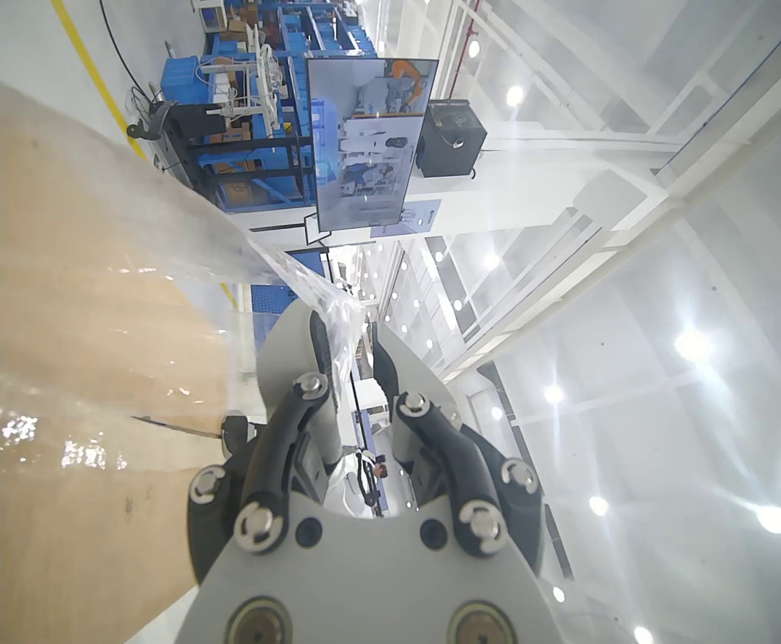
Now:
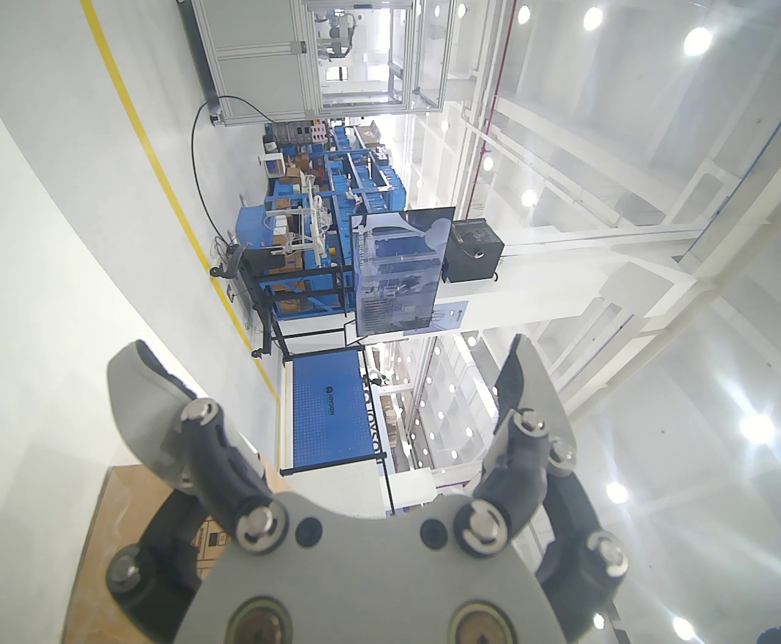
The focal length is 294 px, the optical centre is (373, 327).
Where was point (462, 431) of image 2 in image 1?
[423, 343]
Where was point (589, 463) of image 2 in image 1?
[533, 368]
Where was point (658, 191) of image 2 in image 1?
[649, 96]
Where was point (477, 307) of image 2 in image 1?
[450, 207]
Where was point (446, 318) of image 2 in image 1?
[417, 218]
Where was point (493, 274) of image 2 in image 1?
[470, 170]
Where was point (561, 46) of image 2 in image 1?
out of view
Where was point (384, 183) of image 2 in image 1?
[352, 46]
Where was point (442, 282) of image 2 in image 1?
[414, 174]
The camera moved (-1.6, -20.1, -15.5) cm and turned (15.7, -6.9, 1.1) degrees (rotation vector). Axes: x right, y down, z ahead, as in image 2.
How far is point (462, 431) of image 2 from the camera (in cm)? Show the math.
Match in image 1: (423, 343)
Lens distortion: small
Corrected for the turn = (423, 343) rotated by (-15.7, 6.9, -1.1) degrees = (466, 428)
Shift in x = 466 - 462 = 4 px, too small to triangulate
Depth ≈ 653.6 cm
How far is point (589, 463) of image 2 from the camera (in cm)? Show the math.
Match in image 1: (533, 368)
Lens distortion: too large to triangulate
Depth ≈ 480.1 cm
